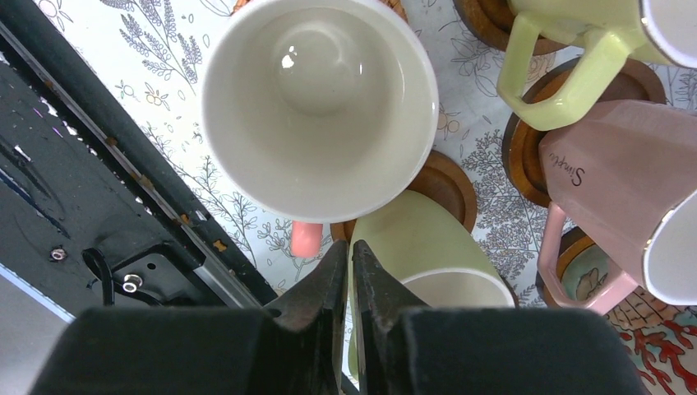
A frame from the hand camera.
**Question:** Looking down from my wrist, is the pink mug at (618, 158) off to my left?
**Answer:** No.

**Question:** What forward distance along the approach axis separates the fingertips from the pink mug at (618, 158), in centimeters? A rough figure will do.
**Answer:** 5 cm along the approach axis.

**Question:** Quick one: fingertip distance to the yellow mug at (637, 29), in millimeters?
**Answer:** 121 mm away.

